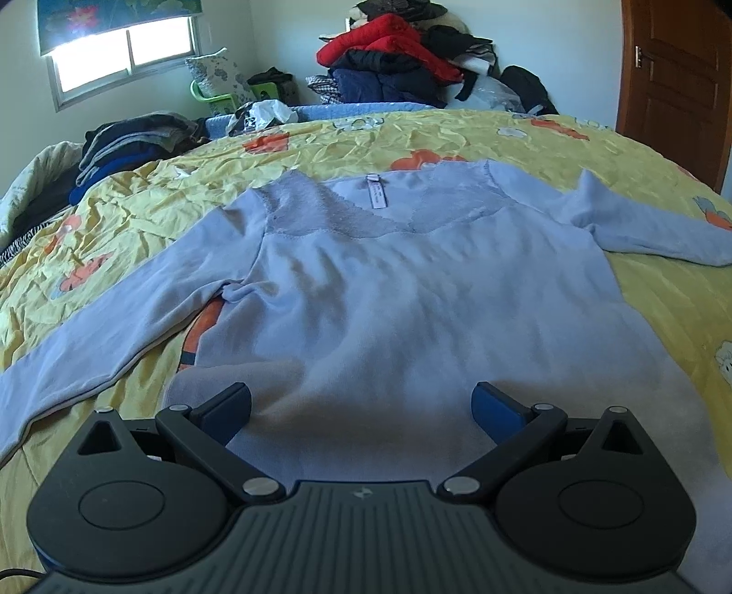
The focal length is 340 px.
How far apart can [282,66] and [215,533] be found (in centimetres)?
289.6

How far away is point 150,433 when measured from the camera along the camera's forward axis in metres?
0.08

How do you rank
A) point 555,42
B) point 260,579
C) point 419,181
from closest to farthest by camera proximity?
1. point 260,579
2. point 419,181
3. point 555,42

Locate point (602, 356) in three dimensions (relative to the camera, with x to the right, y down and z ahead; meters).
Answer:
(0.138, 0.031, 0.160)

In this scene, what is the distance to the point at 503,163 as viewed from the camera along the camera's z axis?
1.146ft

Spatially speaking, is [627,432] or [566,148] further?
[566,148]

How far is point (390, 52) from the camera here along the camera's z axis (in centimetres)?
120.5

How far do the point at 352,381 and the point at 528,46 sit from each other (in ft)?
7.17

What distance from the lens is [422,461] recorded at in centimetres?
13.3

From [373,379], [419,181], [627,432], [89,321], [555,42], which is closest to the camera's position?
[627,432]

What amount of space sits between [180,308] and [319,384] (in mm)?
126

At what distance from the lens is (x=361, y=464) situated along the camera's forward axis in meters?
0.13

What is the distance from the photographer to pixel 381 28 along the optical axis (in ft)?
3.81

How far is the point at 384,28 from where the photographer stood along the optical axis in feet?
3.79

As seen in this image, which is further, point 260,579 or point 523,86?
point 523,86

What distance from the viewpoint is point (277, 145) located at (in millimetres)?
547

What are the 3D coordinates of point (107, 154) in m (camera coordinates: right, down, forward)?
(-0.545, -0.319, 0.529)

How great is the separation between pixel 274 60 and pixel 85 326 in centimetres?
278.0

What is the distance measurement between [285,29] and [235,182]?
2.49 m

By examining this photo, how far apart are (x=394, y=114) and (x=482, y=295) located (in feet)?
1.96

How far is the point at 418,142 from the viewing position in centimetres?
47.9

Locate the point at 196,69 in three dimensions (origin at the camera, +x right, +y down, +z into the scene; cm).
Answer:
(-100.1, -142.0, 153.6)
